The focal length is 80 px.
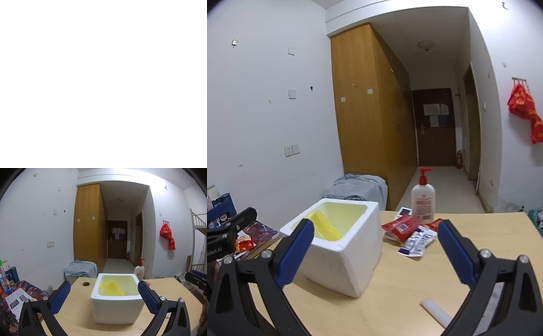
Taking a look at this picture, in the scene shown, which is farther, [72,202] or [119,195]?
[119,195]

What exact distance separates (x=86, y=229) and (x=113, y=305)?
67.66 inches

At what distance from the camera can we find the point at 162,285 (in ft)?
1.60

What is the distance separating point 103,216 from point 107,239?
5.544 feet

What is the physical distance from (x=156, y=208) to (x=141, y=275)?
171.1 centimetres

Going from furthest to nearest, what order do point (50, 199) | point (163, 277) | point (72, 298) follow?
point (163, 277) → point (50, 199) → point (72, 298)

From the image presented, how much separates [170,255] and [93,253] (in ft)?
6.20

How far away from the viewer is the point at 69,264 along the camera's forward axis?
5.393 ft

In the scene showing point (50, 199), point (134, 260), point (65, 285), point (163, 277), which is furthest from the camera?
point (134, 260)

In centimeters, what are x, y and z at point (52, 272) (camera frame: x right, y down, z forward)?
(-83.7, 23.1, 107.5)

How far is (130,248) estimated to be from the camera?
4073 millimetres

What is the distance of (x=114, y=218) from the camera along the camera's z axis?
3872 millimetres

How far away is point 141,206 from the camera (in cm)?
203.1

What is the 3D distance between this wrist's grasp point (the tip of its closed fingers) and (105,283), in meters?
0.17

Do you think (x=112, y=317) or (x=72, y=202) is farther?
(x=72, y=202)

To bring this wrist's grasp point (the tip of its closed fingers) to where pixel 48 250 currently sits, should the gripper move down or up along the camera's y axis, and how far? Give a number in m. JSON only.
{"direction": "up", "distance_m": 0.150}

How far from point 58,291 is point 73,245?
188.1cm

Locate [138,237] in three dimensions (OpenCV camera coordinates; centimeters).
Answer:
(132.1, -80.6, 281.2)

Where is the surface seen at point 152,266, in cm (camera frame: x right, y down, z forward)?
(112.4, 20.5, 158.4)

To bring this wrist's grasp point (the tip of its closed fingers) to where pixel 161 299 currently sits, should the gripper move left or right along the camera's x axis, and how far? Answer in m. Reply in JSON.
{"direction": "right", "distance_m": 0.062}

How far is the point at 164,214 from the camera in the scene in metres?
1.26

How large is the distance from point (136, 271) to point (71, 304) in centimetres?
46.8

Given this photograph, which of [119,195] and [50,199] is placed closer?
[50,199]

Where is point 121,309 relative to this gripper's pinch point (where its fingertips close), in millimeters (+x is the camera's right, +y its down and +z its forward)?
(54, 128, 82)

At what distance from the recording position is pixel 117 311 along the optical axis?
0.22 metres

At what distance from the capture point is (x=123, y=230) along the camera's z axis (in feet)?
13.01

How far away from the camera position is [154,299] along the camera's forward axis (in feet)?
0.20
